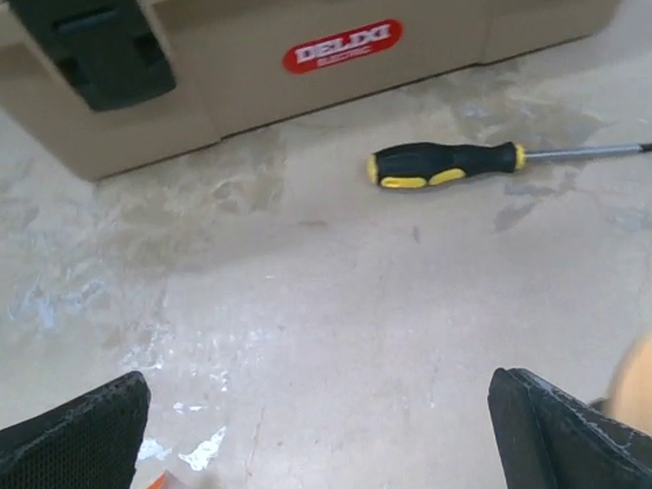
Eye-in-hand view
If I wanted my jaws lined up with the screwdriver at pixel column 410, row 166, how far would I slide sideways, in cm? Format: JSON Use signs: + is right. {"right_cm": 4.2}
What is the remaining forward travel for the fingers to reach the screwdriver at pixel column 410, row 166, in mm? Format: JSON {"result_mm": 225}
